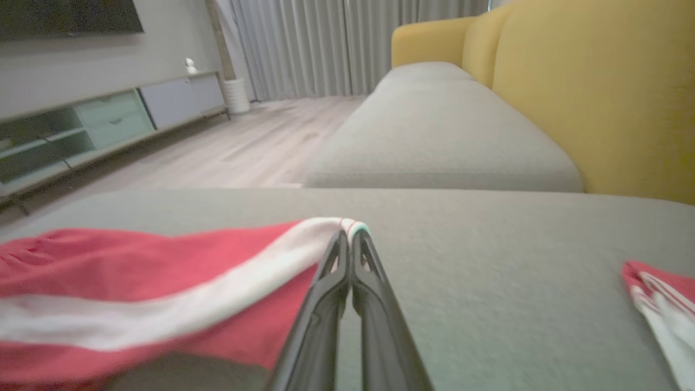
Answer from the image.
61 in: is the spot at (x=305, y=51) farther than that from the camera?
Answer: Yes.
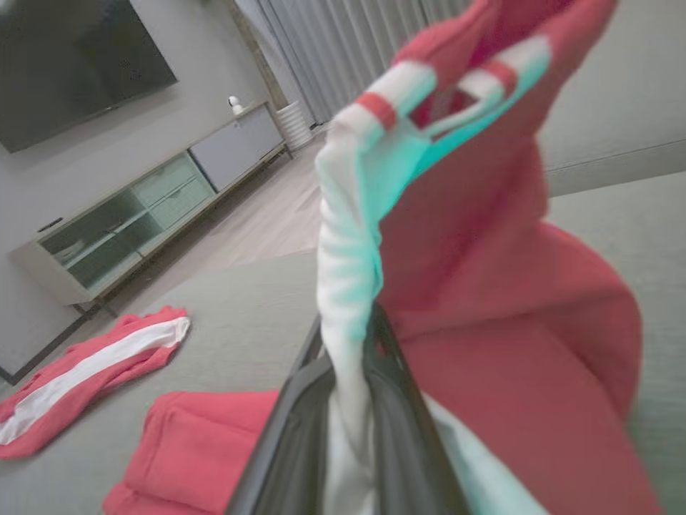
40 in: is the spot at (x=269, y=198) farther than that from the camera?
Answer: Yes.
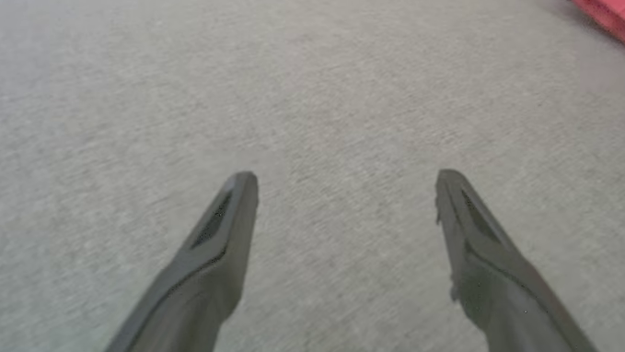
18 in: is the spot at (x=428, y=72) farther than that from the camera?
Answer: No.
